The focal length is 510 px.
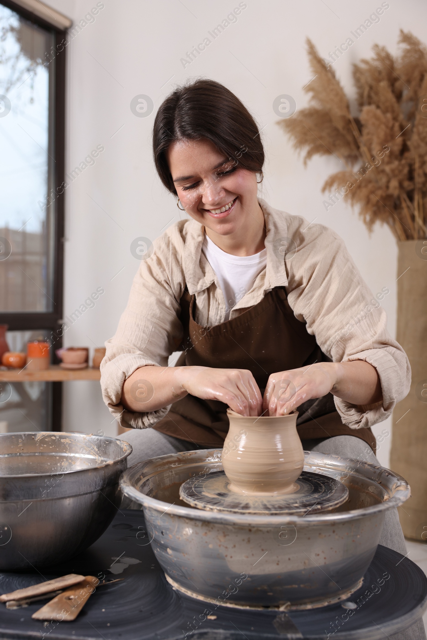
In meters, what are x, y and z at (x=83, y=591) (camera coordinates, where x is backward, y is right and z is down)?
(-0.72, -0.18, 0.38)

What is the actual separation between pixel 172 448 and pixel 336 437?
0.42m

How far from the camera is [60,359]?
2977mm

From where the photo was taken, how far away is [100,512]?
32.3 inches

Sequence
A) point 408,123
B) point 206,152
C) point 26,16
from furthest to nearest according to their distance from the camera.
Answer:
point 26,16
point 408,123
point 206,152

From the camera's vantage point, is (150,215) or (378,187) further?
(150,215)

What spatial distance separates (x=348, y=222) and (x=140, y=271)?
1334 millimetres

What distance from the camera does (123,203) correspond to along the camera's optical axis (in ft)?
9.44

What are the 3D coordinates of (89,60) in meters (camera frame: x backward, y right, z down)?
(-2.96, -0.71, -1.50)

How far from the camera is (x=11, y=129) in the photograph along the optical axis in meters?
2.72

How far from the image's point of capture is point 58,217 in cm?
301

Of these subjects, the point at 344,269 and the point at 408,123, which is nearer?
the point at 344,269

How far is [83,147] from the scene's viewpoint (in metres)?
2.99

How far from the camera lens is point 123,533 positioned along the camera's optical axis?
0.94 meters

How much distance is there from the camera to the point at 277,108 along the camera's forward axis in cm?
252

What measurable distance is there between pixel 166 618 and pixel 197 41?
2746 millimetres

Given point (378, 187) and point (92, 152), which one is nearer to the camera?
point (378, 187)

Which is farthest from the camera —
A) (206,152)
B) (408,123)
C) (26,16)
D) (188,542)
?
(26,16)

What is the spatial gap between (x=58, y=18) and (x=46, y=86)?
14.5 inches

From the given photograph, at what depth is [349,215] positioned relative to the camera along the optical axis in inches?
94.1

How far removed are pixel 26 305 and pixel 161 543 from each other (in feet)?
7.94

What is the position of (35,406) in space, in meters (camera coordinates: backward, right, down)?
(-2.97, -1.03, 0.50)

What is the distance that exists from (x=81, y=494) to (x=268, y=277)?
2.33 ft
